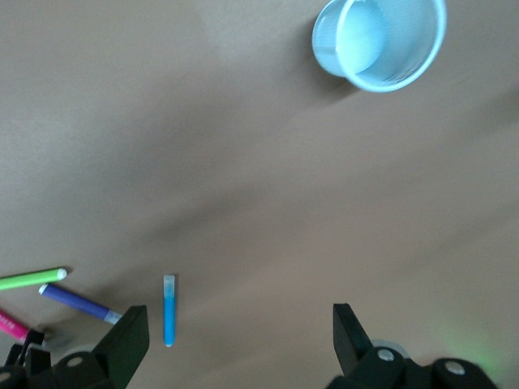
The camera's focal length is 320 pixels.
Prompt: Give the vertical distance between the gripper's pointing direction and the light blue cup in the hand-mounted camera view.
(A) 201 millimeters down (B) 201 millimeters up
Response: (B)

Prompt: If you want to line up with the blue marker located at x=168, y=279, is it a left or a right move?
(A) right (B) left
Response: (B)

Prompt: How far to go forward till I'm level with the blue marker located at x=168, y=279?
(A) 174 millimeters (B) 279 millimeters
Response: (B)

Prompt: What is the projected distance from the fingertips to the light blue cup along the approach direction?
(A) 876 millimeters (B) 412 millimeters (C) 194 millimeters
Response: (C)

